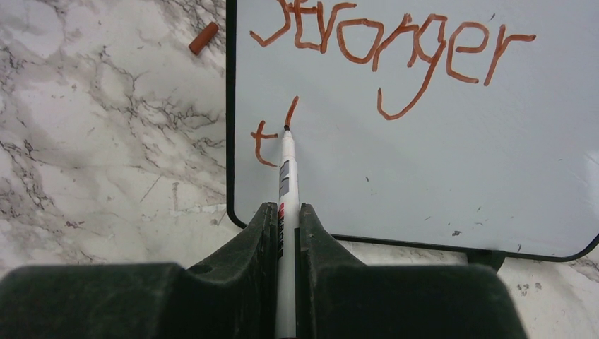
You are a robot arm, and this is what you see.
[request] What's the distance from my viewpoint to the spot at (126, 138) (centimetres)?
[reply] approximately 28.5 centimetres
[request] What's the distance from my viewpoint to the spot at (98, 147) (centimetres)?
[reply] approximately 27.9 centimetres
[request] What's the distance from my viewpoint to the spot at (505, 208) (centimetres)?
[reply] approximately 22.8 centimetres
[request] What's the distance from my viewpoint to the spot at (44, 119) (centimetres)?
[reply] approximately 28.3 centimetres
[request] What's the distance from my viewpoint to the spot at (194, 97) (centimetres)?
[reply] approximately 30.6 centimetres
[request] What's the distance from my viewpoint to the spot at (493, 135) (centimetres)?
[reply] approximately 19.6 centimetres
